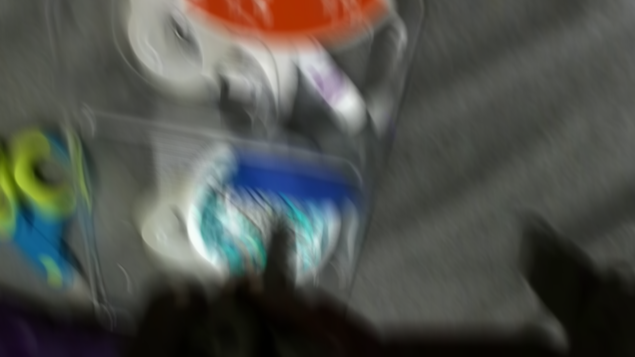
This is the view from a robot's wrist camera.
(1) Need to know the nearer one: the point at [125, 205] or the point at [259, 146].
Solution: point at [259, 146]
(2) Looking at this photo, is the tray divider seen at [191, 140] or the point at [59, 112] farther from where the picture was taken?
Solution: point at [59, 112]
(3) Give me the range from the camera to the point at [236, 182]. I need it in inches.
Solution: 7.2
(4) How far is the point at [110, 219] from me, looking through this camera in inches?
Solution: 9.9
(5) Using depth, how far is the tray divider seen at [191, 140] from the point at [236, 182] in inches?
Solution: 1.2
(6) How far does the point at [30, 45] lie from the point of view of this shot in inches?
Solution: 8.3
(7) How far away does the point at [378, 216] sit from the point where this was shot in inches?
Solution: 9.4
